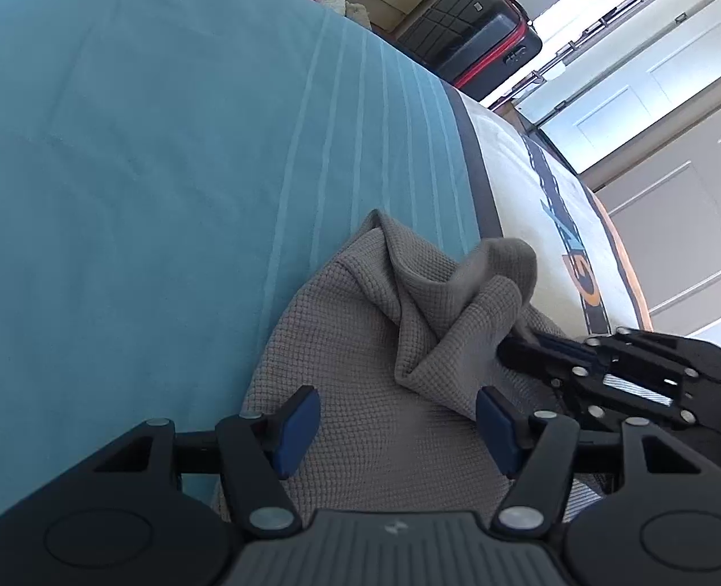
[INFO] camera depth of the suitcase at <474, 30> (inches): 36.5
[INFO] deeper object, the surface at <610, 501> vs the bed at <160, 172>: bed at <160, 172>
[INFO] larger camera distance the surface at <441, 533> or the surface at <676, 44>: surface at <676, 44>
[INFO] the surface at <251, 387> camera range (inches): 6.3
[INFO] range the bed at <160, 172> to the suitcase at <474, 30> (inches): 40.9
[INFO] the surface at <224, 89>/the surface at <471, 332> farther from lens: surface at <224, 89>
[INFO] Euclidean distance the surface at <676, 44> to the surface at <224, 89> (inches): 120.3
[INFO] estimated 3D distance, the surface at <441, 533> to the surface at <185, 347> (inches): 5.3
